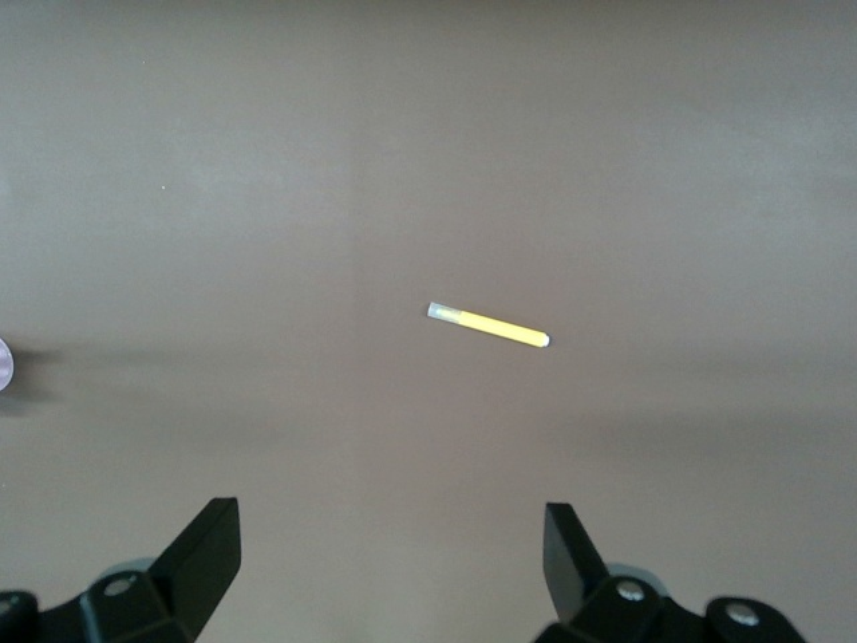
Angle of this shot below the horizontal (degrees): 79
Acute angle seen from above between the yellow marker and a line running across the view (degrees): 14
